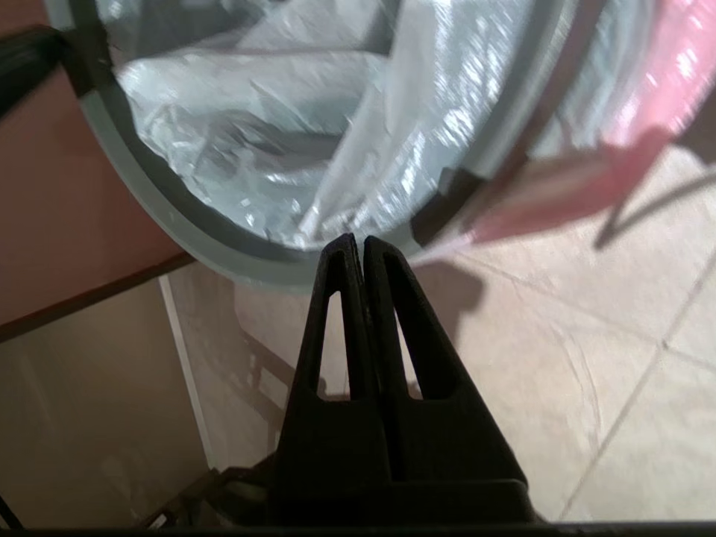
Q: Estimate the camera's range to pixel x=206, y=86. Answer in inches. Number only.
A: 9.1
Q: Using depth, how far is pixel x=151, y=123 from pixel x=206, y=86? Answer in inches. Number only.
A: 1.5
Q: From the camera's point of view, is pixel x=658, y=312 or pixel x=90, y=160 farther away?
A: pixel x=90, y=160
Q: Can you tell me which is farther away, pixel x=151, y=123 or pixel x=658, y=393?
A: pixel x=658, y=393
